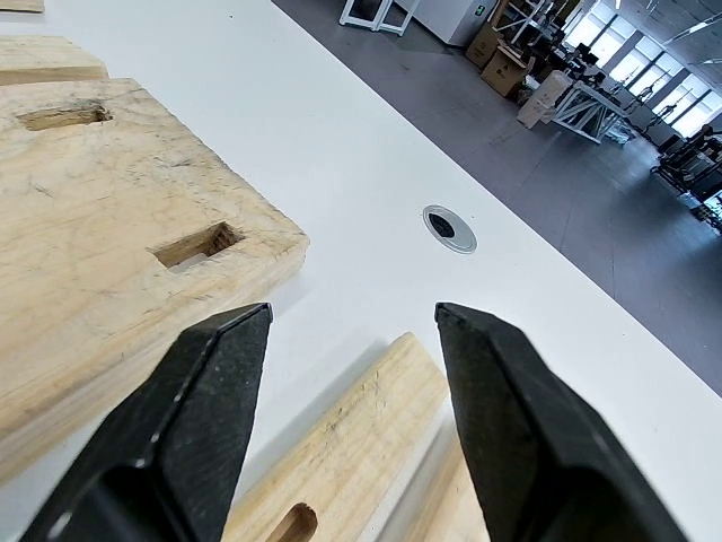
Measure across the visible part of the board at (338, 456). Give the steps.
Actual span ≈ 3.5 cm
Edges: (312, 431), (380, 498)
Span in pixels = √((380 − 312)² + (498 − 431)²) = 95 px
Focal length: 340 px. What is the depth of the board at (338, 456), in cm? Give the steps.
Depth = focal length × actual span ÷ span in pixels = 340 × 3.5 ÷ 95 = 12.5 cm
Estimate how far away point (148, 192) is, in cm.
15.1
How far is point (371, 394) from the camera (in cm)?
15.1
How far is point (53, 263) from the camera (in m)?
0.116
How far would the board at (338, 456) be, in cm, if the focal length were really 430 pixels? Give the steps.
Depth = focal length × actual span ÷ span in pixels = 430 × 3.5 ÷ 95 = 15.8 cm
